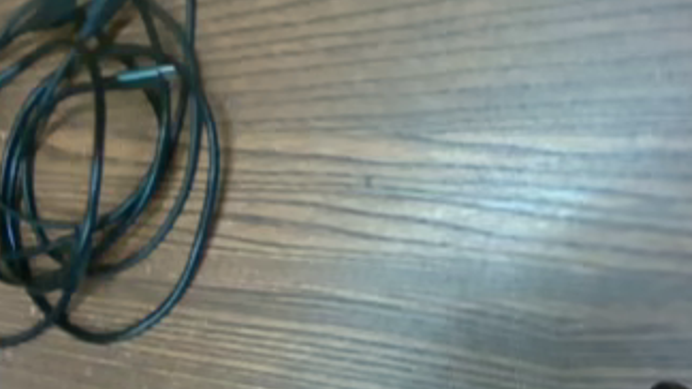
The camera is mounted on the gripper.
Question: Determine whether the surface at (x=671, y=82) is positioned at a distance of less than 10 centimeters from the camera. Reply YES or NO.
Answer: NO.

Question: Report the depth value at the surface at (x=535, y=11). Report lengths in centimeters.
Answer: About 29 centimeters.

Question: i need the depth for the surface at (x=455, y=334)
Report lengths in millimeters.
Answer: About 293 millimeters.

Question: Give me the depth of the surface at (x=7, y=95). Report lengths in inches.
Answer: About 14 inches.

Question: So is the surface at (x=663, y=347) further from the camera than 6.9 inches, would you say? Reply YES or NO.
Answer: YES.

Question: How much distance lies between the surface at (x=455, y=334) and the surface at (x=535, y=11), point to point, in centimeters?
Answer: About 14 centimeters.

